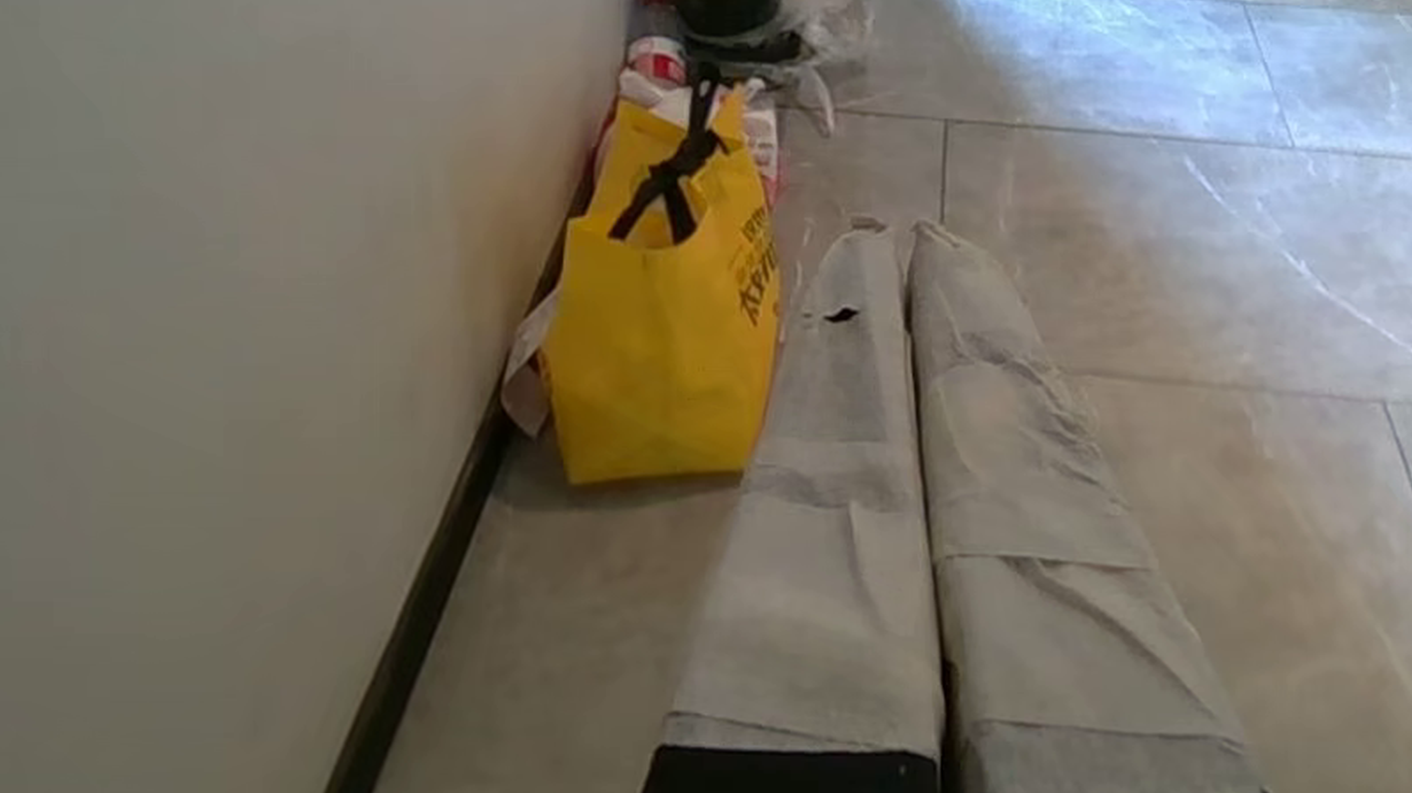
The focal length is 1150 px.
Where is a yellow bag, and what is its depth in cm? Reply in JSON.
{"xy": [659, 340], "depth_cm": 82.3}
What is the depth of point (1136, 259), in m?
1.186
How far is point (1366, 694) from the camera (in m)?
0.821
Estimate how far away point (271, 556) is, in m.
0.641
